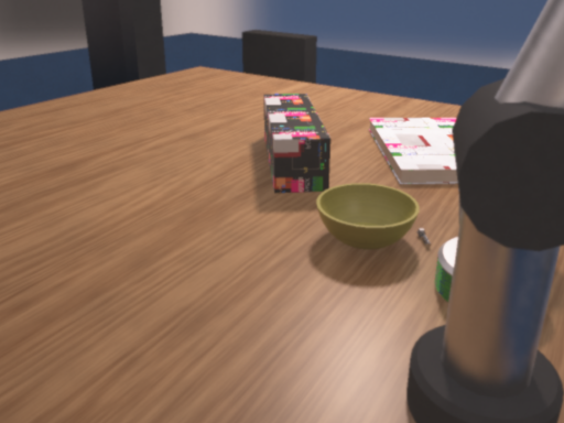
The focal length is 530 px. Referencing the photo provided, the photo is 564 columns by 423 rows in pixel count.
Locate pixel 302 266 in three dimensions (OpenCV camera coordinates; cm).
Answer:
(1.9, 4.9, 48.7)

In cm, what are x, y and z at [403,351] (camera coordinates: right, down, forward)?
(8.8, 10.0, 38.4)

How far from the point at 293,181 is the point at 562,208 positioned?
16.18 inches

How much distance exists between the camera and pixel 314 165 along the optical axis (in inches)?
24.33

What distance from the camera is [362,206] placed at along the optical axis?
0.559 meters

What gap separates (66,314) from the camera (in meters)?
0.429

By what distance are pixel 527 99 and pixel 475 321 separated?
122mm

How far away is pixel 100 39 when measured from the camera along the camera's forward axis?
6.891 ft

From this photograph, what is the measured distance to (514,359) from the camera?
28.6cm

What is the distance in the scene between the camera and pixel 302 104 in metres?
0.740

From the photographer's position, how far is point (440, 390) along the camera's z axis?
304 mm

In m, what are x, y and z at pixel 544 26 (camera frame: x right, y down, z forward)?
(0.119, -0.083, 0.224)

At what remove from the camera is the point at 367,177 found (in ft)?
2.209

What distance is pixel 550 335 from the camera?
39.6cm
